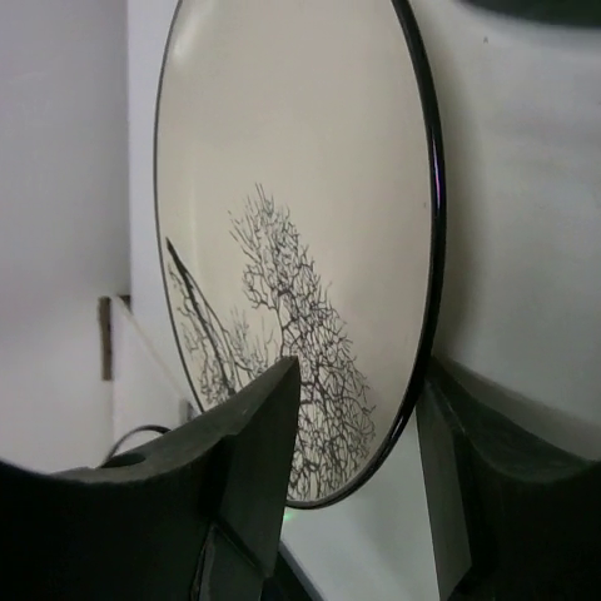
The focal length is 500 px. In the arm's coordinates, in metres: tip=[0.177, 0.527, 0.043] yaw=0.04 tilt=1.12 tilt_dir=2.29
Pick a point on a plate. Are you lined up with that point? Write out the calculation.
Plate: pixel (302, 203)
Going straight down, the gripper lands at: (366, 366)
Gap right in the image: about -0.031 m
Gap up in the image: about 0.051 m
Image right, in the arm's axes = (cos(yaw), sin(yaw)) = (cos(0.04), sin(0.04)) = (0.999, 0.040)
Image up, in the arm's axes = (-sin(yaw), cos(yaw)) = (-0.040, 0.999)
Move = gap right * image right + gap up * image up = -0.031 * (0.999, 0.040) + 0.051 * (-0.040, 0.999) = (-0.033, 0.050) m
New position = tip + move = (0.177, 0.527) + (-0.033, 0.050) = (0.144, 0.577) m
Length of the move = sqrt((-0.033)^2 + 0.050^2) = 0.060 m
Lined up (within 0.02 m)? 0.060 >= 0.02, so no
